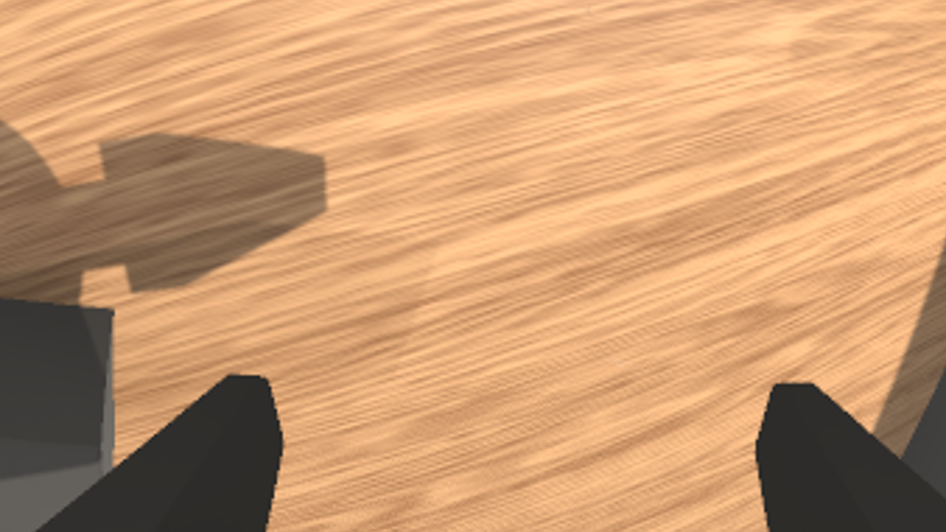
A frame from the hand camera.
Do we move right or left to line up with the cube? Left.
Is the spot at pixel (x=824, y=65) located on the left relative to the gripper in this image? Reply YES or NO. NO.
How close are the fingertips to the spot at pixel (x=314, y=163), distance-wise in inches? Approximately 4 inches.
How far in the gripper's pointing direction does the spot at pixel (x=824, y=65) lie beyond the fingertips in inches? Approximately 5 inches.
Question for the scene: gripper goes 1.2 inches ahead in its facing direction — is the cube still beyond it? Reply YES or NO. NO.
